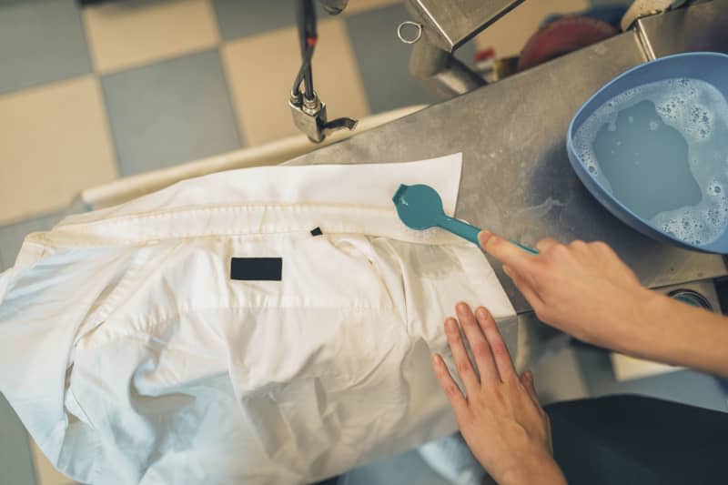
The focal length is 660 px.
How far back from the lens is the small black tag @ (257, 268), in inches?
About 26.4 in.
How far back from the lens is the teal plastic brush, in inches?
About 27.2 in.
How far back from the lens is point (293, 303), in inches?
About 26.2 in.
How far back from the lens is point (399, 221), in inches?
About 27.8 in.
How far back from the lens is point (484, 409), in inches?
About 27.0 in.
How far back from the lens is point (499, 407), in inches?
About 27.0 in.
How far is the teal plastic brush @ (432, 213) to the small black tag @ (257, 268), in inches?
The distance is about 7.5 in.
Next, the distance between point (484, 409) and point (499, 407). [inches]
approx 0.6 in
